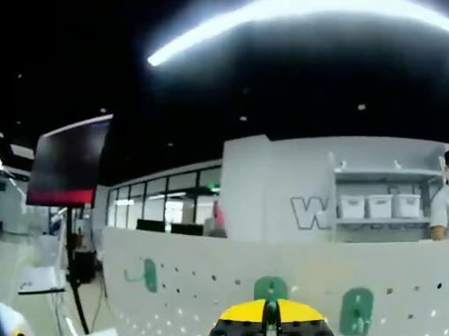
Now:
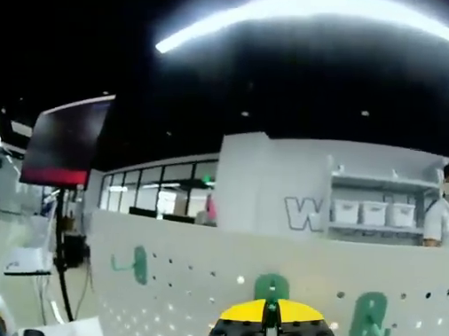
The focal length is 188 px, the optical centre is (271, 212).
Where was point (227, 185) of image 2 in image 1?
[233, 191]
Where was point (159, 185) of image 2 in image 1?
[165, 196]
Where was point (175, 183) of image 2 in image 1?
[180, 192]
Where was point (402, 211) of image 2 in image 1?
[408, 201]
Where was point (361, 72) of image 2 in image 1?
[354, 66]
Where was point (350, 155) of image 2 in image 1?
[351, 150]
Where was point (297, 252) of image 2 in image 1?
[286, 254]
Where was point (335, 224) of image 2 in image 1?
[343, 220]
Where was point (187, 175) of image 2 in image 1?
[192, 183]
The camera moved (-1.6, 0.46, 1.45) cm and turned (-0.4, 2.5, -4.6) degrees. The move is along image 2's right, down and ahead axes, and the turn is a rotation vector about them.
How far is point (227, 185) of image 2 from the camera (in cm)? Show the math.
Same point in image 1: (233, 191)
Lens distortion: small
Without the rotation = (233, 191) rotated by (0.4, -2.5, 4.6) degrees = (226, 186)
Shift in x = 226 - 227 = -1 px, too small to triangulate
Depth by eye ≈ 283.8 cm
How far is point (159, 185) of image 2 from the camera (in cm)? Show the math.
Same point in image 1: (165, 196)
Lens distortion: too large to triangulate
Depth by eye ≈ 354.3 cm
